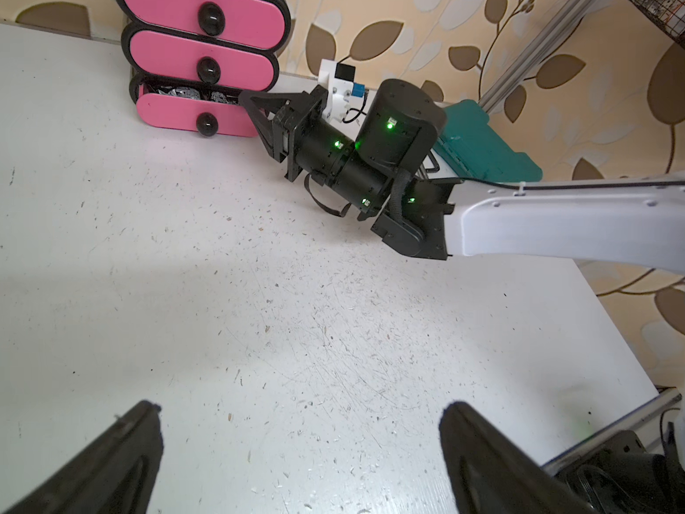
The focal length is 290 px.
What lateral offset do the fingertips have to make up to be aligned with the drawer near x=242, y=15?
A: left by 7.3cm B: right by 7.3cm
A: left by 7.3cm
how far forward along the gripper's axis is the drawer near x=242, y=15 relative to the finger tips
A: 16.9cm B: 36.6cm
B: 36.6cm
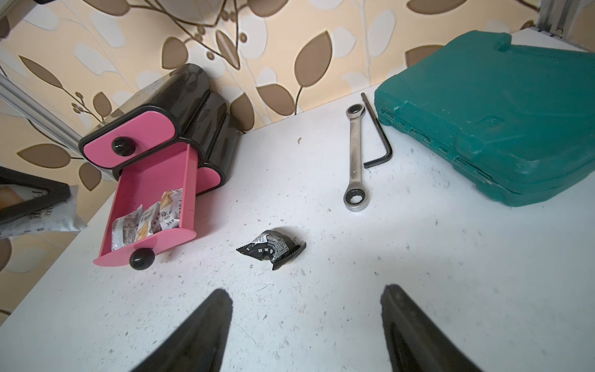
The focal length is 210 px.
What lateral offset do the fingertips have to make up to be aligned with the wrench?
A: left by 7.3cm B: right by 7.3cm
B: right by 7.3cm
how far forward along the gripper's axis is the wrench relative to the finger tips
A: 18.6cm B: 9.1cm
A: 18.6cm
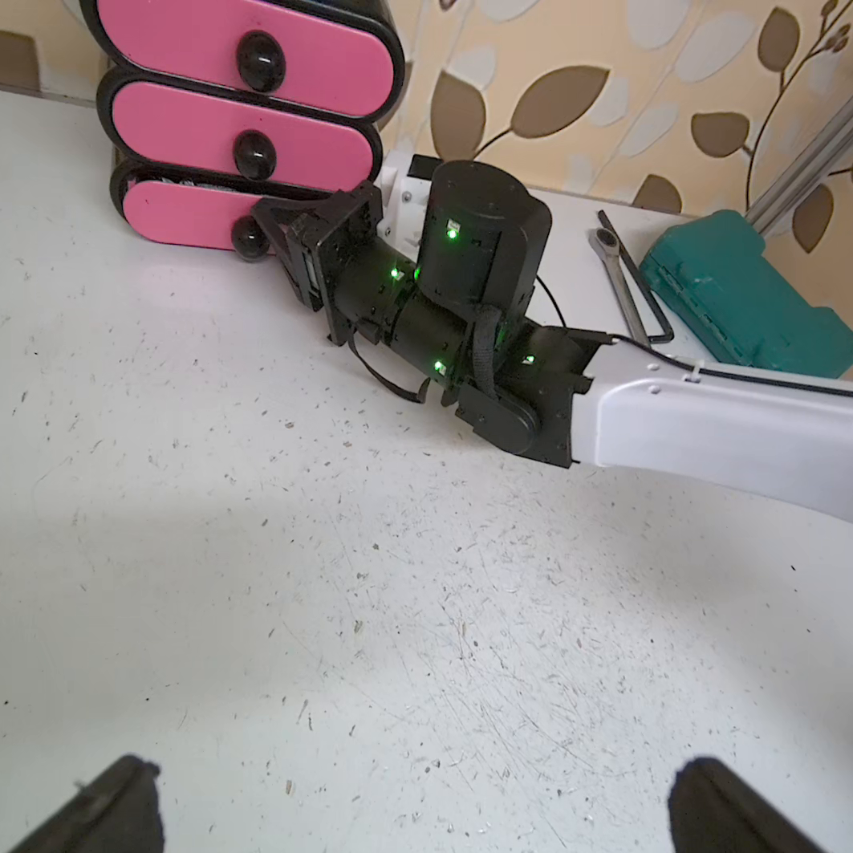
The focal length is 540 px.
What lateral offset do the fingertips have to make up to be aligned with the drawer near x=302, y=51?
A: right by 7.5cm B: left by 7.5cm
B: left by 7.5cm
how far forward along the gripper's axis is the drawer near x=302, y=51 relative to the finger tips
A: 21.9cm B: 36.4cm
B: 36.4cm
